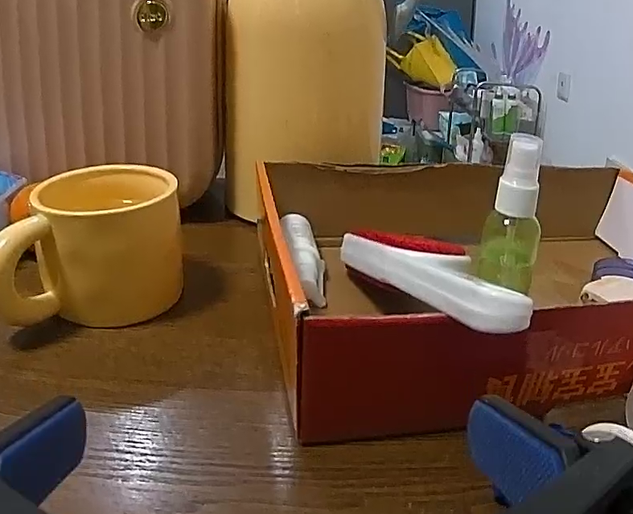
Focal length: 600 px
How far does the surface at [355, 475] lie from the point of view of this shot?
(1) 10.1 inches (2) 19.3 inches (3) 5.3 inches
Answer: (1) 10.1 inches
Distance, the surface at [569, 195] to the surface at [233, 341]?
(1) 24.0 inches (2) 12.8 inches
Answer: (2) 12.8 inches
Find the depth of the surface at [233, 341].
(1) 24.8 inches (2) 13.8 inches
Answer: (2) 13.8 inches
